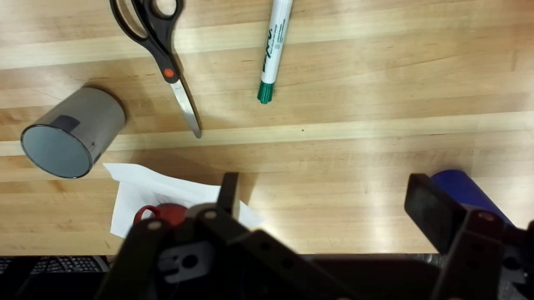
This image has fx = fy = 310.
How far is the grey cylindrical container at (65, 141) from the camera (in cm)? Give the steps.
Real size ≈ 7.2 cm
Opposite edges: (55, 106), (96, 160)
Apparent size = sqrt((96 - 55)^2 + (160 - 106)^2) = 68 px
Distance = focal length * real size / apparent size = 310 * 7.2 / 68 = 32.8 cm
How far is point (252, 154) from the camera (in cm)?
43.2
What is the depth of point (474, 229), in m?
0.11
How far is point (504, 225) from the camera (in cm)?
11.1
